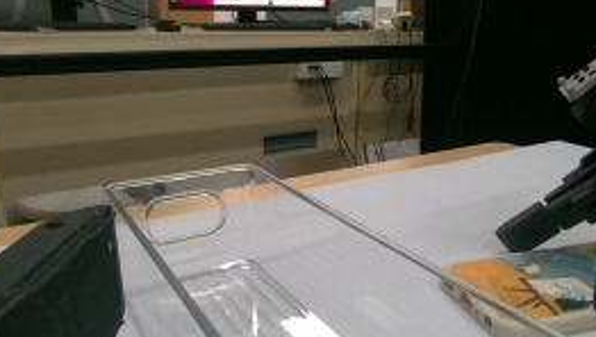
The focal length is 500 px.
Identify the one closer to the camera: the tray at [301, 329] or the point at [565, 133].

tray at [301, 329]

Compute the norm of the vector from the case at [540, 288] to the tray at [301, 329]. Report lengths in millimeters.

153

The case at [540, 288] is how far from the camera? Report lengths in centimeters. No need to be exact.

30

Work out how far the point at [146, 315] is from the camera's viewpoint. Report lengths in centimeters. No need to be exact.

28

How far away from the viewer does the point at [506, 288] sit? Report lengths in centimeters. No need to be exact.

30

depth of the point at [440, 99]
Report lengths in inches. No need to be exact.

64

